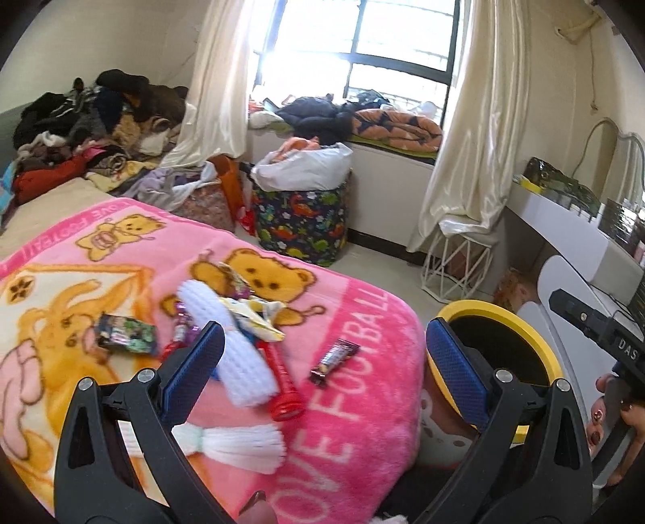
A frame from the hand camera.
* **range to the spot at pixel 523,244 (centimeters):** 114.8
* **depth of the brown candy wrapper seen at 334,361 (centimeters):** 25.4
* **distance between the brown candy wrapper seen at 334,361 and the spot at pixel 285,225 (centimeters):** 103.0
